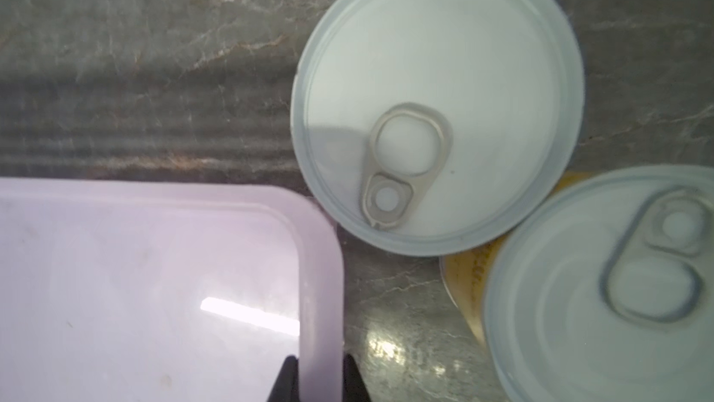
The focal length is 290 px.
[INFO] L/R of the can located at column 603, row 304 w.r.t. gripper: right
